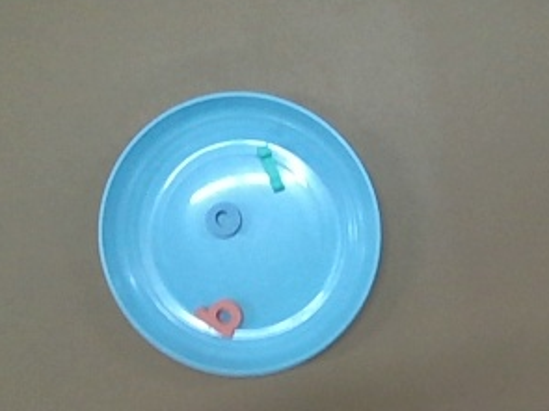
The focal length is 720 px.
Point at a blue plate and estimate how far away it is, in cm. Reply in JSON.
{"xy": [166, 233], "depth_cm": 52.0}
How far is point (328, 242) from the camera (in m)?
0.522
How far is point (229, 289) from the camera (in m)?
0.525
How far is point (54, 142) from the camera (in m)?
0.517
